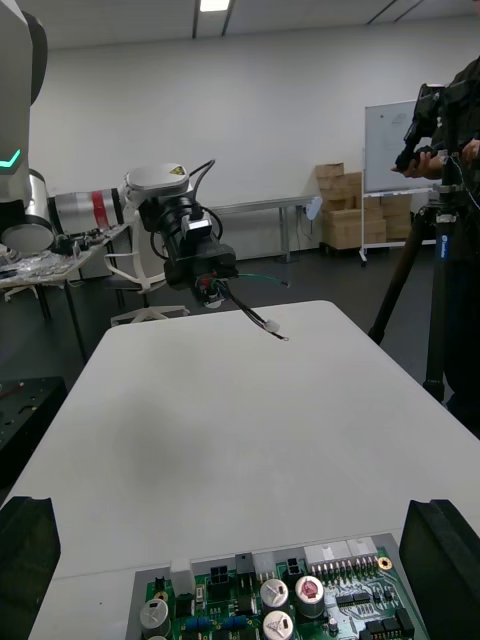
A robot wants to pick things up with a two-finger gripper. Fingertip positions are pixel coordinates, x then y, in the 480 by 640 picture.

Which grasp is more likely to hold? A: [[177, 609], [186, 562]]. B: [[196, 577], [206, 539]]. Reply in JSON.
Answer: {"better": "A", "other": "finger_hits_object"}

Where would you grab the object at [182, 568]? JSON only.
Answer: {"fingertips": [[173, 623], [186, 552]]}

